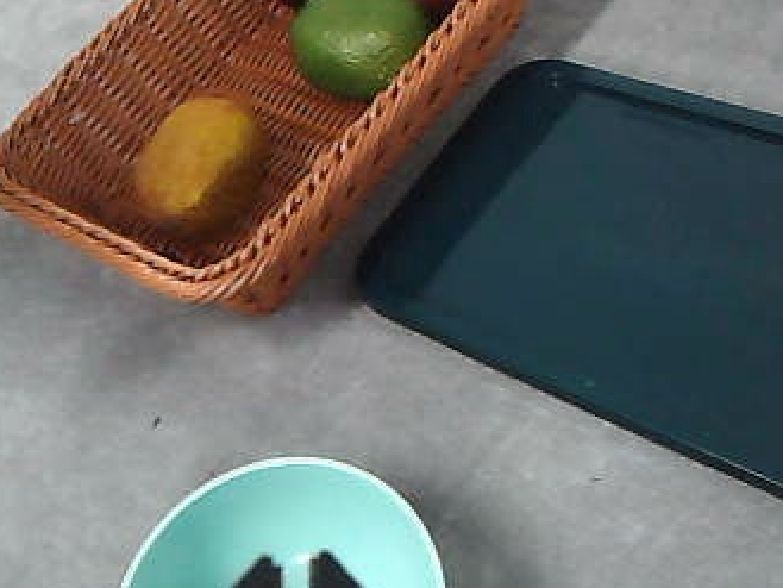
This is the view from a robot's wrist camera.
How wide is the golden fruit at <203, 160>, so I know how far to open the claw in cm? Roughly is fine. 7 cm
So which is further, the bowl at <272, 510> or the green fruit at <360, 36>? The green fruit
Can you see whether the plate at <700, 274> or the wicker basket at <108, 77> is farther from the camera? The wicker basket
